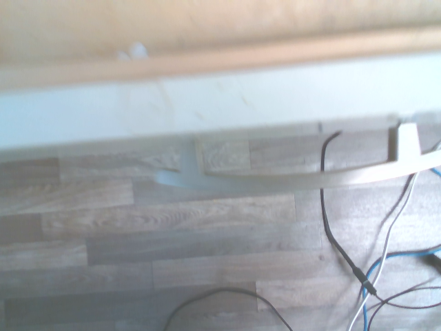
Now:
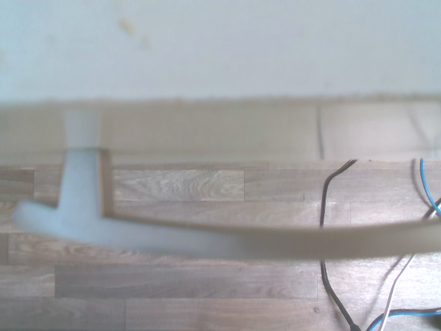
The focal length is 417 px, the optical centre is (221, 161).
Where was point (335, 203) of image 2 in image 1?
[333, 164]
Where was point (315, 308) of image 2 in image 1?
[320, 256]
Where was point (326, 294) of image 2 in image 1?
[329, 244]
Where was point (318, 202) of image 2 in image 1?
[317, 164]
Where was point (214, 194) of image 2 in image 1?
[223, 163]
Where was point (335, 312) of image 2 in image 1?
[339, 258]
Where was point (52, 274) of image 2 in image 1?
[84, 246]
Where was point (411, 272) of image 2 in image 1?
[404, 219]
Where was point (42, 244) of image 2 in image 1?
[72, 220]
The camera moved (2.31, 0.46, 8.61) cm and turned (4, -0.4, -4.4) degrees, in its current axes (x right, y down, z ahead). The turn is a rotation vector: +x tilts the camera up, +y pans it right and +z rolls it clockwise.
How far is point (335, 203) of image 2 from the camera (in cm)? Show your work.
In image 1: (333, 164)
Lens distortion: small
With the camera's turn undone = (333, 164) rotated by (-4, 0.4, 4.4) degrees = (335, 202)
Shift in y = 202 - 203 = -1 px, too small to triangulate
Estimated depth ≈ 85.7 cm
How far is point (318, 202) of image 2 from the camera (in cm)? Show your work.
In image 1: (317, 164)
Lens distortion: small
With the camera's turn undone = (317, 164) rotated by (-4, 0.4, 4.4) degrees = (319, 201)
Shift in x = 319 - 318 = 1 px, too small to triangulate
Estimated depth ≈ 86.0 cm
